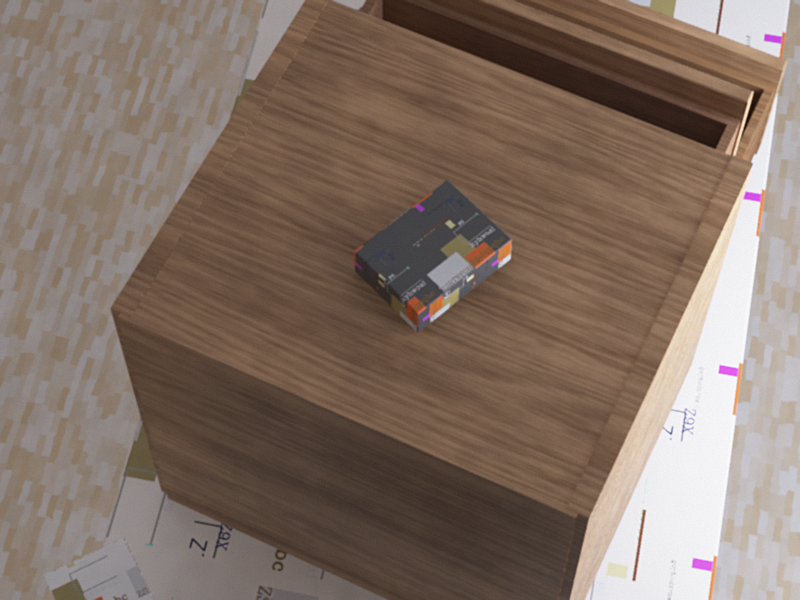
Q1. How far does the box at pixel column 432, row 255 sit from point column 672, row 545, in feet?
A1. About 1.4 feet

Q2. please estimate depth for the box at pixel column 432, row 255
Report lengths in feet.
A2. About 4.4 feet

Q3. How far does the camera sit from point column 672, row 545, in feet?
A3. About 5.3 feet

